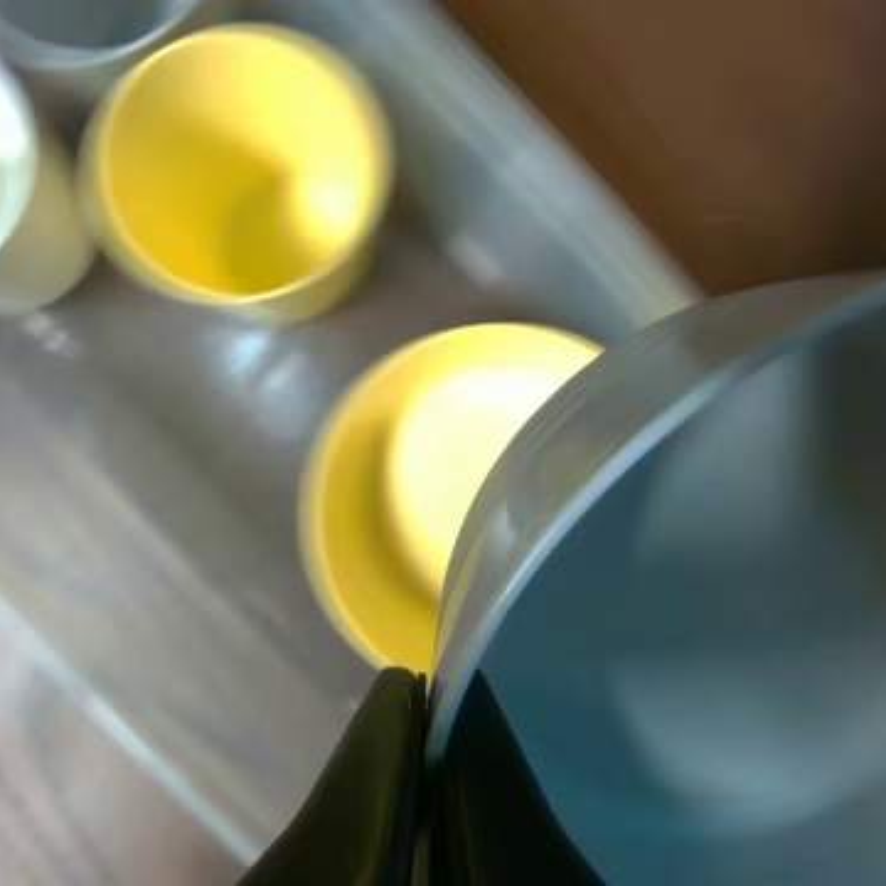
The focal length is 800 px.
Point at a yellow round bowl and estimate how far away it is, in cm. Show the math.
Position in the image: (402, 481)
Endpoints: (336, 627), (494, 324)
Apparent size = sqrt((494 - 336)^2 + (627 - 324)^2) = 342 px
Physical size: about 12.1 cm
Depth = focal length * physical size / apparent size = 800 * 12.1 / 342 = 28.3 cm
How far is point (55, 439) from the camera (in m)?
0.303
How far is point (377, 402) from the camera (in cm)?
29.2
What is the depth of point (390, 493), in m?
0.303
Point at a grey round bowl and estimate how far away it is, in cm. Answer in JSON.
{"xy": [825, 564], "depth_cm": 12.4}
